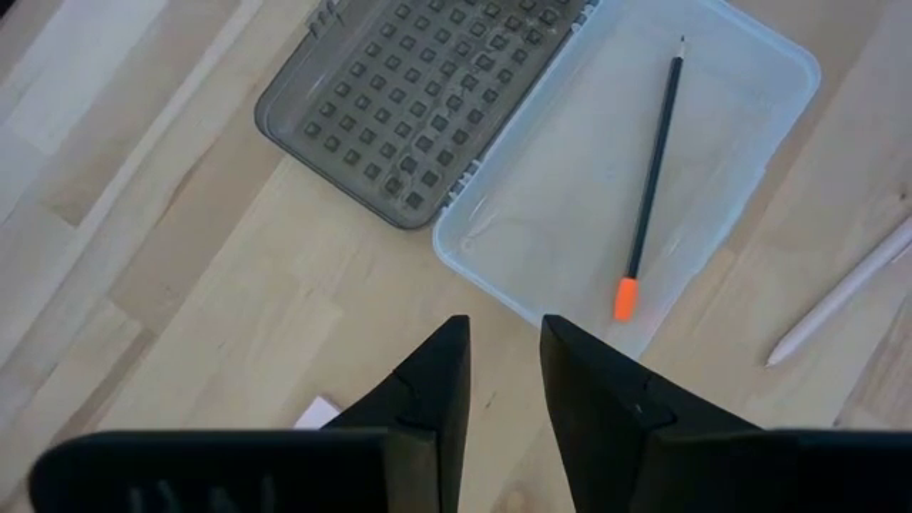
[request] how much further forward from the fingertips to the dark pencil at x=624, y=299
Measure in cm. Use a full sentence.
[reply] The along-axis distance from the fingertips to the dark pencil at x=624, y=299 works out to 15.6cm.
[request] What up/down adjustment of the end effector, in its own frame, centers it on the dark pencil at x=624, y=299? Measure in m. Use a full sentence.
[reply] The gripper's vertical error to the dark pencil at x=624, y=299, expressed in its own frame, is 0.061m down.
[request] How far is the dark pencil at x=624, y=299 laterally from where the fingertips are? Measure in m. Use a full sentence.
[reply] The lateral shift required before the jaws line up with the dark pencil at x=624, y=299 is 0.088m to the right.
